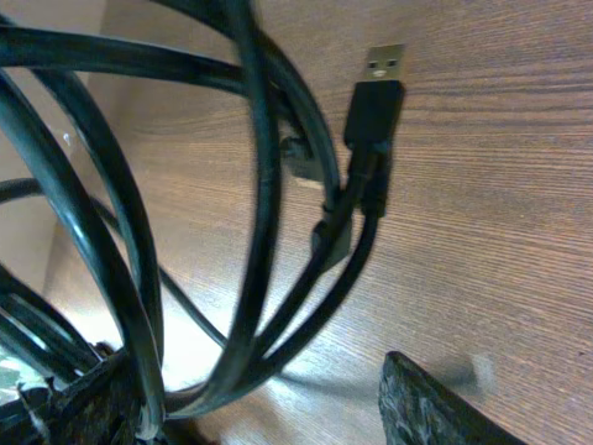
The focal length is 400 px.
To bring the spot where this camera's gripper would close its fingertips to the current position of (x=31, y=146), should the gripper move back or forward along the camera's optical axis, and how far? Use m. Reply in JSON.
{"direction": "back", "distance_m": 0.023}

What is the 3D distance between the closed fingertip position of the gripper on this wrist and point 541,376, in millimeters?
194

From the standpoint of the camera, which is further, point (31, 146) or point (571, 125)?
point (571, 125)

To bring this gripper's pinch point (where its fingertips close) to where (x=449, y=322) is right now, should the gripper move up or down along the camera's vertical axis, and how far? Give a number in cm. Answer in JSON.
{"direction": "down", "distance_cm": 2.8}

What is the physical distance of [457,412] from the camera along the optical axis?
67mm

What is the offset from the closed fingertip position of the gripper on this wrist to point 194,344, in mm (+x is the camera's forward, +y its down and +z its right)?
(338, 99, -104)

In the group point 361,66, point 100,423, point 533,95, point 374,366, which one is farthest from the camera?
point 361,66

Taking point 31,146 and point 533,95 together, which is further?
point 533,95

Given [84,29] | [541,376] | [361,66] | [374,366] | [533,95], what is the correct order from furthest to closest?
[84,29] → [361,66] → [374,366] → [533,95] → [541,376]

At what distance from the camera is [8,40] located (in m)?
0.065

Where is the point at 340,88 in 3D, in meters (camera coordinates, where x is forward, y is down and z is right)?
(0.351, -0.116, 0.037)

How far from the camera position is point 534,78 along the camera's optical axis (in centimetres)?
24.9

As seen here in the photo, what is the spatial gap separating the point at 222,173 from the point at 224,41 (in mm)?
177

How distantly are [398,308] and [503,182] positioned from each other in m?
0.104

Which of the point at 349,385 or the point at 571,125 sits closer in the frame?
the point at 571,125

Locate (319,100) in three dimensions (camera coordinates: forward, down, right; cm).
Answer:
(36.5, -11.0, 2.0)

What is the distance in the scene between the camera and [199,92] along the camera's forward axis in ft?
1.682

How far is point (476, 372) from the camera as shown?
24.4cm

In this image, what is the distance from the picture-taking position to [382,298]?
29.2 centimetres

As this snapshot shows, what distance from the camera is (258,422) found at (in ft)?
1.156

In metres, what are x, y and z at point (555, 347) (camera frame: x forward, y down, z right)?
(0.221, 0.066, 0.136)

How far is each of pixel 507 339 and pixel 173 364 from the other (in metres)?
0.354

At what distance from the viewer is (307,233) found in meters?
0.350

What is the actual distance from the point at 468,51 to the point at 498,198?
0.345 feet

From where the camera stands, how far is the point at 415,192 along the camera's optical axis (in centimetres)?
28.8

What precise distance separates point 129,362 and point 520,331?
22.0 centimetres

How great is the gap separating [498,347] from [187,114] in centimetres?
44.6
